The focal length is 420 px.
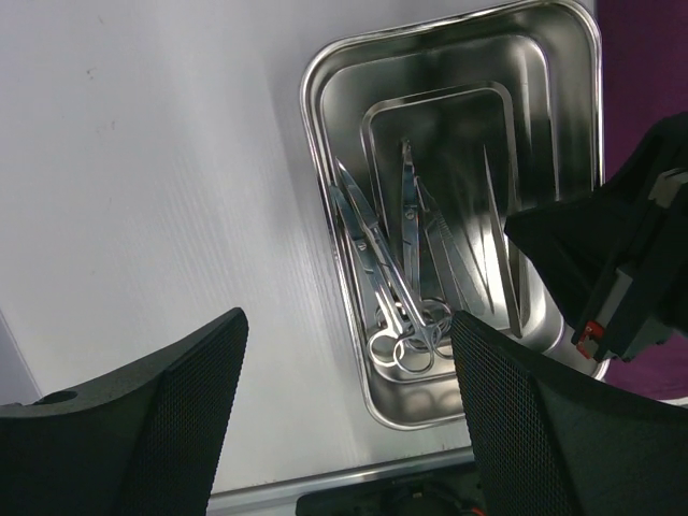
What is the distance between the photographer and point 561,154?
0.270m

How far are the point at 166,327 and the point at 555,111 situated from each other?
11.90 inches

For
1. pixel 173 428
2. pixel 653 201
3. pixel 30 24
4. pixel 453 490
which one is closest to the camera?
pixel 173 428

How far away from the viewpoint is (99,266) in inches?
11.38

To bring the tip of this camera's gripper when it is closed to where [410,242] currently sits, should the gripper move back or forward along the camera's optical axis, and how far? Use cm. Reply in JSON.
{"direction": "forward", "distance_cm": 13.3}

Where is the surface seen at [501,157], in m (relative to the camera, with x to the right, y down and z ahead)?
(0.098, -0.067, 0.271)

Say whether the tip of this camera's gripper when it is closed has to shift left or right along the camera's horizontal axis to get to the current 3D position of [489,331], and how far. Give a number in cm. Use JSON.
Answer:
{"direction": "right", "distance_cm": 4.1}

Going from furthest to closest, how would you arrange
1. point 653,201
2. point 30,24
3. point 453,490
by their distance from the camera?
point 453,490, point 30,24, point 653,201

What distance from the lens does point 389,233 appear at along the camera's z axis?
283 mm

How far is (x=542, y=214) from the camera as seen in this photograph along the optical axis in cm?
21.4

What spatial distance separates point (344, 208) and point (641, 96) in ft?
0.655

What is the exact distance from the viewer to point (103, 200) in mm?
276

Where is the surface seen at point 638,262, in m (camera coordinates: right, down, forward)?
(0.104, 0.001, 0.151)

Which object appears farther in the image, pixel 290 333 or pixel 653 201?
pixel 290 333

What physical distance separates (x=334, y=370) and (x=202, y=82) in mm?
216

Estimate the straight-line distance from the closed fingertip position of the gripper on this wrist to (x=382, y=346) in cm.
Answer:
16.2

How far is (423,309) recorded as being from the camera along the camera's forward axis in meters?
0.295

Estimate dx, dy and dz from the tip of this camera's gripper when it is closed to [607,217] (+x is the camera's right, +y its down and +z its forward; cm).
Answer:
(10.9, -3.9, 2.5)

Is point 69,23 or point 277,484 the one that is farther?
point 277,484

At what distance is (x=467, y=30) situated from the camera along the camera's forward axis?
0.239m

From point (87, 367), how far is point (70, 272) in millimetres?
74

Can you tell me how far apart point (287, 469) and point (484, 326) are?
277 millimetres

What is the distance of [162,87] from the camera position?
0.258 m

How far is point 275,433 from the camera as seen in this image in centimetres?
33.0

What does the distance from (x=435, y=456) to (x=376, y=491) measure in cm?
5.7

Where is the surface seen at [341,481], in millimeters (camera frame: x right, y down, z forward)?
(-8, 180, 342)
